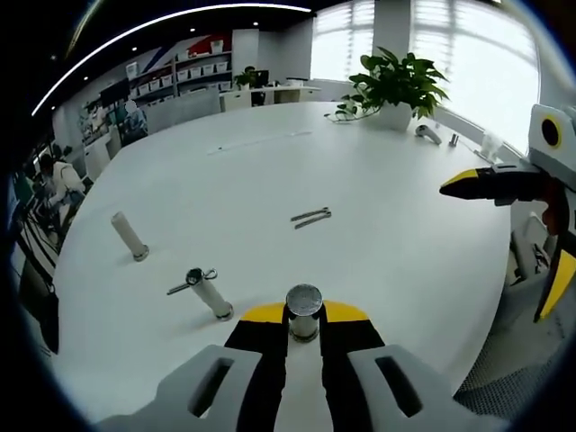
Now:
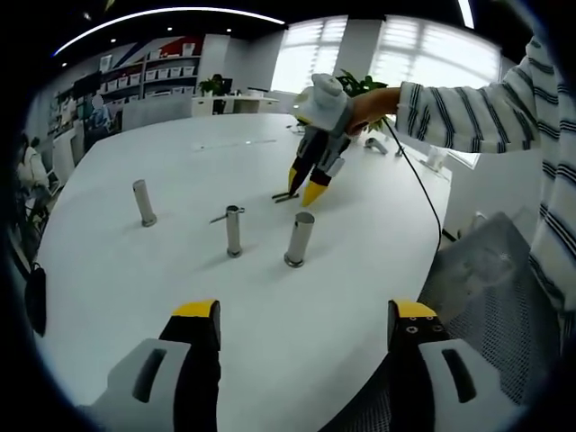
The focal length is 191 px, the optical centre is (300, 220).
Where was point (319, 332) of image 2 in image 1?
[318, 431]
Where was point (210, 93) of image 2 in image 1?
[246, 86]
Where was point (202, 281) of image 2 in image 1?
[183, 345]
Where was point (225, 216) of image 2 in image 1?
[188, 285]
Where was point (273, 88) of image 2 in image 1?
[312, 77]
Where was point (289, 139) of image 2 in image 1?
[327, 130]
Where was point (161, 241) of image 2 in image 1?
[149, 283]
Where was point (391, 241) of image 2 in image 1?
[451, 284]
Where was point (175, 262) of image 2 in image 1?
[159, 314]
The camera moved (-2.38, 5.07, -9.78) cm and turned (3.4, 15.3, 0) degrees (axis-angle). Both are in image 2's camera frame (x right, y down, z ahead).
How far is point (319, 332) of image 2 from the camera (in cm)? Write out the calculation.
In image 1: (318, 431)
Lens distortion: too large to triangulate
Depth by eye: about 16.1 cm
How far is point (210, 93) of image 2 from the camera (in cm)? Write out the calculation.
In image 1: (246, 86)
Lens distortion: too large to triangulate
Depth by eye: about 236.0 cm
